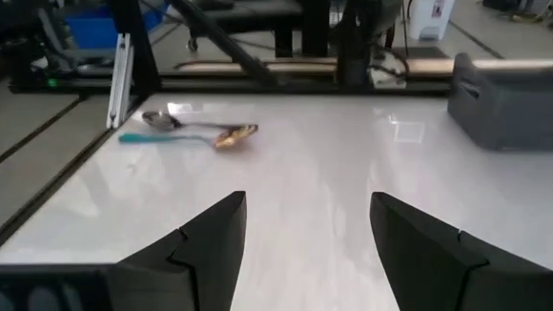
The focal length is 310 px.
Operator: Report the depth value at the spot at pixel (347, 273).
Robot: Approximately 259 mm.
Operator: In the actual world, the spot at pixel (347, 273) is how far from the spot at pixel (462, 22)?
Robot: Approximately 4254 mm.
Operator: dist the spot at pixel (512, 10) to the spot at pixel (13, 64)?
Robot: Approximately 4909 mm.
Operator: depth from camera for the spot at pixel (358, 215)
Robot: Approximately 310 mm.
